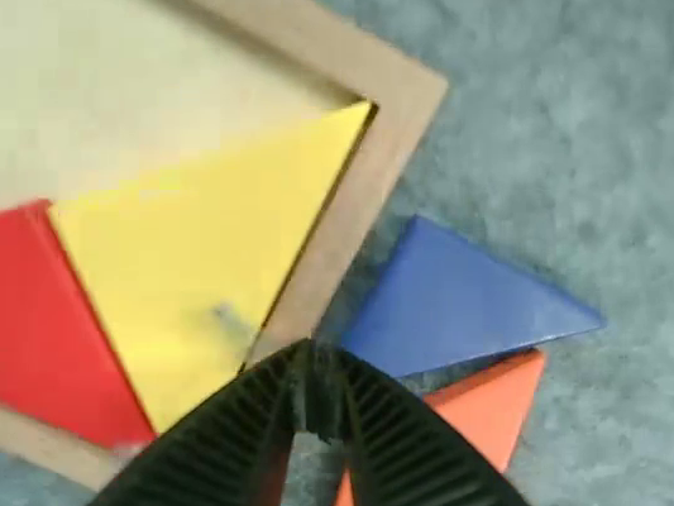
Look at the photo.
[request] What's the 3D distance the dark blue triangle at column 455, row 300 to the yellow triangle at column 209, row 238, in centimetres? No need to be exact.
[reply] Approx. 5 centimetres.
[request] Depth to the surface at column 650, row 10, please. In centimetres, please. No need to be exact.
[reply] Approx. 11 centimetres.
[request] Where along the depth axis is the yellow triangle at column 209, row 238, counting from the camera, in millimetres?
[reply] Approx. 118 millimetres.
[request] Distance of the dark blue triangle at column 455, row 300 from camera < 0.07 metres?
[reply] No.
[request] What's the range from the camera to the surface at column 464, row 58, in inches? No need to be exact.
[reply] Approx. 4 inches.
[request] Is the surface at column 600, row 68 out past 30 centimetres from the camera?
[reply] No.
